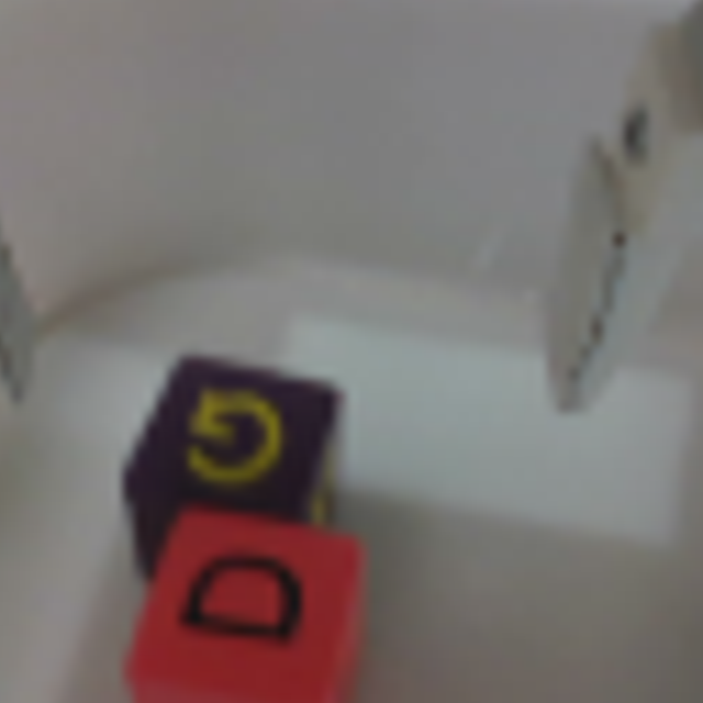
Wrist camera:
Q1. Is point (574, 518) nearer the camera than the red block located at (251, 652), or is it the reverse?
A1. The red block located at (251, 652) is closest.

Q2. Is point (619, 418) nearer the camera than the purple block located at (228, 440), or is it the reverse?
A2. The purple block located at (228, 440) is closest.

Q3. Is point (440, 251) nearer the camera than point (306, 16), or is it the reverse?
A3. Point (306, 16) is closest.

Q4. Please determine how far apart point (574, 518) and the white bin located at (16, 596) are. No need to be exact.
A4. It's about 119mm.

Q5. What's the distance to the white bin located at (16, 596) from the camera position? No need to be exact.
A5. It's 241mm away.

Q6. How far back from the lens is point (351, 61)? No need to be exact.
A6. Depth: 267mm.

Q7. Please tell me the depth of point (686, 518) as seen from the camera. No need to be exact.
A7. About 259mm from the camera.

